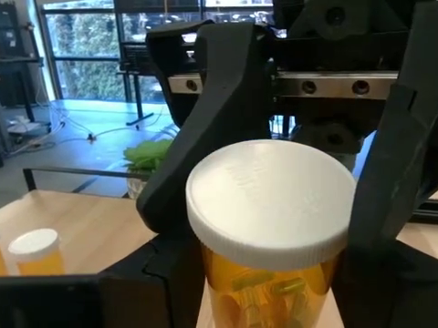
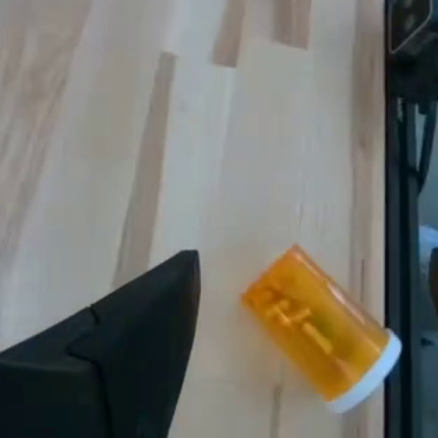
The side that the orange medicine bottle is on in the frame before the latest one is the left.
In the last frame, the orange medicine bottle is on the right.
